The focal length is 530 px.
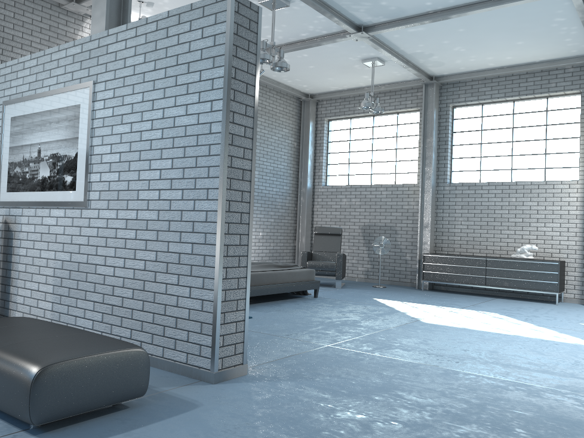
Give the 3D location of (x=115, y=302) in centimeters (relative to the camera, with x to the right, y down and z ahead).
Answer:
(-131, 62, 394)

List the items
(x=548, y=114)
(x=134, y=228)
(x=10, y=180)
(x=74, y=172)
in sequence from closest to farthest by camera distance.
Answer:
(x=134, y=228) < (x=74, y=172) < (x=10, y=180) < (x=548, y=114)

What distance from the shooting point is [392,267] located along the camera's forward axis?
10.5m

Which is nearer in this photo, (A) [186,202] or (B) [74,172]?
(A) [186,202]

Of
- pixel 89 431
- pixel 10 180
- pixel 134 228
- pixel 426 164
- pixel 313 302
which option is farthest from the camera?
pixel 426 164

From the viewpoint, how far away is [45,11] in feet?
23.0

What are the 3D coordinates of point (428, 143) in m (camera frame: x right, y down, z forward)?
(2.57, -1.43, 10.00)

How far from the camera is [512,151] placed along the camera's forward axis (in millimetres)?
9478

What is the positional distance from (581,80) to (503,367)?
6.56m

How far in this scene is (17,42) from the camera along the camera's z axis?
6727mm

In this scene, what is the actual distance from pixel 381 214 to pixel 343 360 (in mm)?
6897

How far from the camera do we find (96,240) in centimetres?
412

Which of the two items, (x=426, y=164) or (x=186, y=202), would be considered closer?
(x=186, y=202)

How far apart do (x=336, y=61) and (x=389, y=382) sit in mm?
6942

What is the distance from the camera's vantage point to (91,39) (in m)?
4.28

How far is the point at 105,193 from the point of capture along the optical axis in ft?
13.4

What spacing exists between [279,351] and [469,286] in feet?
20.6

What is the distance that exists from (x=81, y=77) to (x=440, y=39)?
5699mm

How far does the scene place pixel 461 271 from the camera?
9215mm

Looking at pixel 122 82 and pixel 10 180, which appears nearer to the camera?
pixel 122 82

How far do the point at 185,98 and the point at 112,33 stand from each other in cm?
106

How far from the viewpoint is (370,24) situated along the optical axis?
761cm

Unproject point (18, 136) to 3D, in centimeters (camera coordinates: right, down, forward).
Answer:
(-253, -76, 488)
